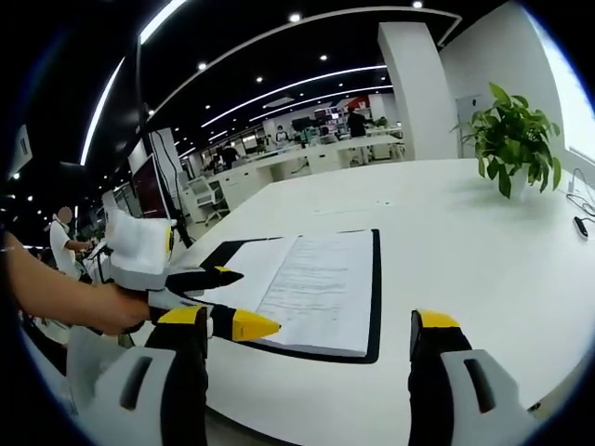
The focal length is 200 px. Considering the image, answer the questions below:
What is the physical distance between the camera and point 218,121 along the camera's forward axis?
4.967 metres

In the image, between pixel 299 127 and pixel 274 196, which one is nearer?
pixel 274 196

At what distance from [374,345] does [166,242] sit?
266mm

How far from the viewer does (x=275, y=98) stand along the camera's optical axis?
17.018 feet

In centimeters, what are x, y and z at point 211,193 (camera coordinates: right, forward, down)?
(-157.8, 301.8, -57.6)

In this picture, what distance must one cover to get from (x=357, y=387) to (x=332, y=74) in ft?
18.143

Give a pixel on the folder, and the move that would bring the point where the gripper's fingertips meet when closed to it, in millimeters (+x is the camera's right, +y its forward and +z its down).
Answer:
(376, 298), offset (106, 146, 46)

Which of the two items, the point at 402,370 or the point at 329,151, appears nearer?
the point at 402,370

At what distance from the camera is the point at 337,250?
1.321ft

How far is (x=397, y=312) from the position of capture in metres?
0.239

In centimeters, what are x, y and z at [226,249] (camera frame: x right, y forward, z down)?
(-24.1, 56.5, 6.6)

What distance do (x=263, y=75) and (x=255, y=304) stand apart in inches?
196.34

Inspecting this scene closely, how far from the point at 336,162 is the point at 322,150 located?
234mm

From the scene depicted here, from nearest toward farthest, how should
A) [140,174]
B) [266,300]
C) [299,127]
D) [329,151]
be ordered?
[266,300], [140,174], [329,151], [299,127]

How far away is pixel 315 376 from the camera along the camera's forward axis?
0.189m

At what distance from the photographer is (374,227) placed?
1.505 ft

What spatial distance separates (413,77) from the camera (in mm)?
1706

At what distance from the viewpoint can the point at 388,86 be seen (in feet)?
15.834
